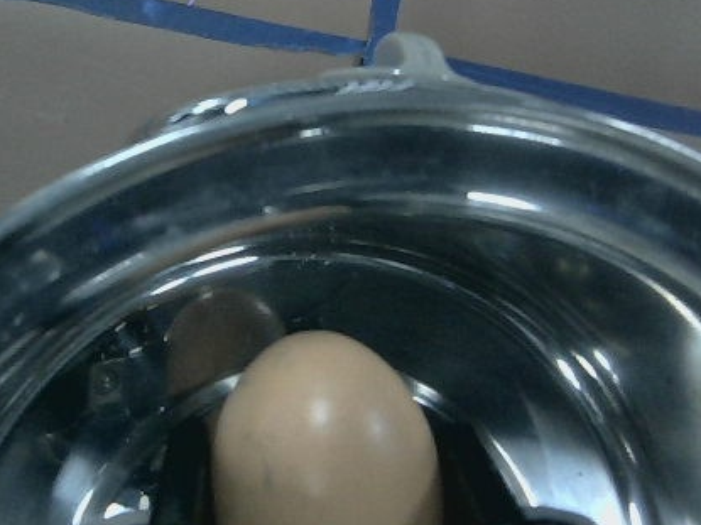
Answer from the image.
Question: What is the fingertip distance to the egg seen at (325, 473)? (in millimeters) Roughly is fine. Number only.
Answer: 33

